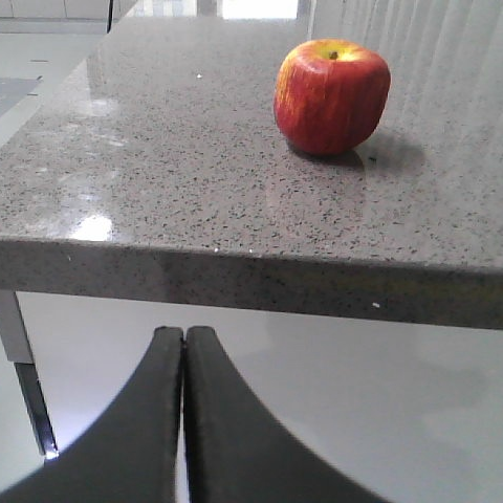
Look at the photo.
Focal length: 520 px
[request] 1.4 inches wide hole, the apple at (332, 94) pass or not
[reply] no
